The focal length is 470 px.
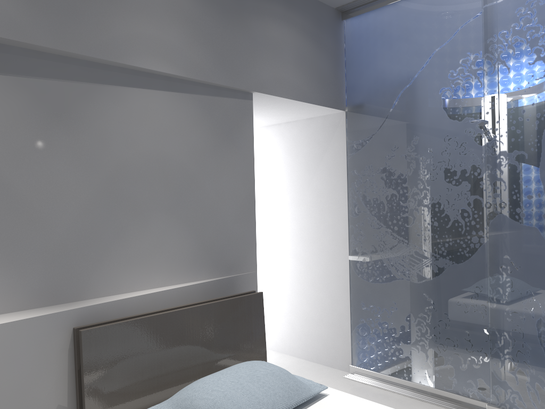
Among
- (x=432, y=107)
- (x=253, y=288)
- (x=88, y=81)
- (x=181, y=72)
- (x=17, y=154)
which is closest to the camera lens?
(x=17, y=154)

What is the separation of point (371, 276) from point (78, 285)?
6.78 feet

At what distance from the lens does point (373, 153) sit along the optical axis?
3395 millimetres

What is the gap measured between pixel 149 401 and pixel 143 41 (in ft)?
5.56

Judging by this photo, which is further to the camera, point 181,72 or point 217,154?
point 217,154

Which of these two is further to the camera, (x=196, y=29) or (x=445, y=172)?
(x=445, y=172)

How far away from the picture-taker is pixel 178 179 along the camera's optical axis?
252 cm

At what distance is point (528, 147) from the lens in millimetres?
2657

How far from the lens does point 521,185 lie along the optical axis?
2.69 meters

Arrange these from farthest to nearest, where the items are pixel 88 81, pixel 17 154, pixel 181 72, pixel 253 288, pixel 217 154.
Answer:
pixel 253 288 > pixel 217 154 > pixel 181 72 > pixel 88 81 > pixel 17 154

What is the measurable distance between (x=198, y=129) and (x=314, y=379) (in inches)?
81.2

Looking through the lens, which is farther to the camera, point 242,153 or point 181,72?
point 242,153

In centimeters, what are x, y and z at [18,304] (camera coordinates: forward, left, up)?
(196, 105, -42)

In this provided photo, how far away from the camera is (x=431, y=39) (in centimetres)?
307

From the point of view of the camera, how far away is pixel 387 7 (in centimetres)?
329

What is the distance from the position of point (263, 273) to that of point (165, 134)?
211 centimetres

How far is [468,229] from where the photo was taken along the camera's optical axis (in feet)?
9.60

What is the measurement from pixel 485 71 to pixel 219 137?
5.34ft

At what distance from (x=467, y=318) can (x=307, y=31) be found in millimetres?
2169

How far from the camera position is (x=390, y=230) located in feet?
10.9

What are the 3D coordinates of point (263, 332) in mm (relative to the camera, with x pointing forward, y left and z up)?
(2632, 49, -714)

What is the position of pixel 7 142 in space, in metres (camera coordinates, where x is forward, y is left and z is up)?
(1.93, 1.09, 0.25)

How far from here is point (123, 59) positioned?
88.1 inches
